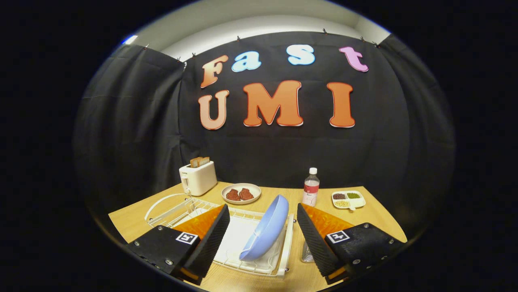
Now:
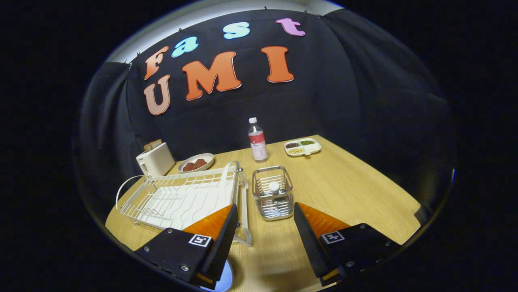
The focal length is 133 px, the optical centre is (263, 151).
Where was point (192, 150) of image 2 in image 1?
[237, 175]
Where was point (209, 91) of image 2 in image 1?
[269, 122]
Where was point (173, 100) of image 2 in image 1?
[229, 120]
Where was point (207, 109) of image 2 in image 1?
[263, 140]
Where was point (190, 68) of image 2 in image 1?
[251, 90]
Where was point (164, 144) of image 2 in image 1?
[211, 163]
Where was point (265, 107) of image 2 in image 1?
[321, 151]
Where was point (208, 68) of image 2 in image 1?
[271, 95]
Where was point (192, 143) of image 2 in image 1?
[239, 169]
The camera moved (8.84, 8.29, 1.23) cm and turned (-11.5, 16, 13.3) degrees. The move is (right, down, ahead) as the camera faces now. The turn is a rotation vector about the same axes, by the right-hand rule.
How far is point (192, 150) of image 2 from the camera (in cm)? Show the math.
Match in image 1: (237, 175)
Lens distortion: too large to triangulate
Depth: about 79.6 cm
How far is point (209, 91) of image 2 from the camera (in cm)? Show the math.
Match in image 1: (269, 122)
Lens distortion: too large to triangulate
Depth: about 65.0 cm
